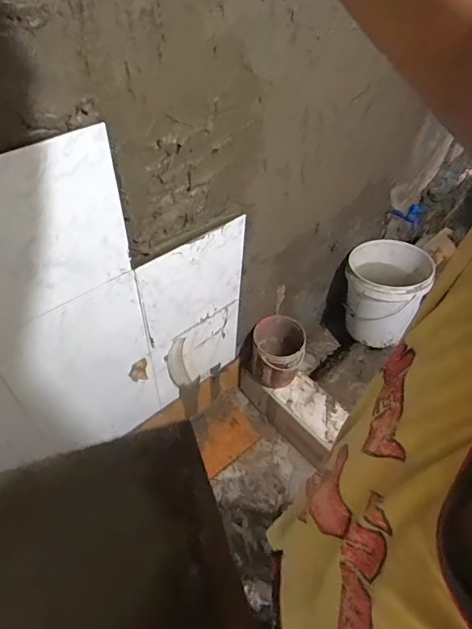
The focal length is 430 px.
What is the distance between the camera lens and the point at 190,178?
0.832m

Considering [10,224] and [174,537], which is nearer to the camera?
[174,537]

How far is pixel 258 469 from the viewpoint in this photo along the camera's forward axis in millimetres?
1481

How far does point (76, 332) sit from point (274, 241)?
59.7 cm

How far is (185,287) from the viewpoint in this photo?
1005 mm

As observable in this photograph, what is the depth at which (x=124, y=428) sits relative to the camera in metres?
1.185

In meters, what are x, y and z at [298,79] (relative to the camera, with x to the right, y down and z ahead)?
(0.134, -0.504, 0.909)

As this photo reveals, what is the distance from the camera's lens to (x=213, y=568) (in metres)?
0.401

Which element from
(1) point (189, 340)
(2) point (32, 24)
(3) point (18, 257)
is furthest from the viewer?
(1) point (189, 340)

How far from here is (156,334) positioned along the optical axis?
1041 millimetres

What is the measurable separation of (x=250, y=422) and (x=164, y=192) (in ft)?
3.290

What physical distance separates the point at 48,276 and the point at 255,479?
1.048 metres

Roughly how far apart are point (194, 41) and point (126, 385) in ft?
2.541

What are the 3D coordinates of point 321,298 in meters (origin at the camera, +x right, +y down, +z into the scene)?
(0.328, -0.060, 1.635)

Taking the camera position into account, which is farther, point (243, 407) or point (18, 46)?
point (243, 407)

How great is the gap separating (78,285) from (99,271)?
0.149 feet

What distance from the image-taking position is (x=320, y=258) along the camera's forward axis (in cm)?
149.5

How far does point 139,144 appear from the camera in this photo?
70.7 cm

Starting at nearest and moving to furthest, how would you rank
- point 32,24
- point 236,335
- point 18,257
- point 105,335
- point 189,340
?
point 32,24, point 18,257, point 105,335, point 189,340, point 236,335

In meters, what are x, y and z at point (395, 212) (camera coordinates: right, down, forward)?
(0.588, -0.375, 1.569)

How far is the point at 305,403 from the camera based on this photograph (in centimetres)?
144.3

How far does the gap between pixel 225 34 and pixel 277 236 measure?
0.563 m

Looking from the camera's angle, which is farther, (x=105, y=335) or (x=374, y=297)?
(x=374, y=297)
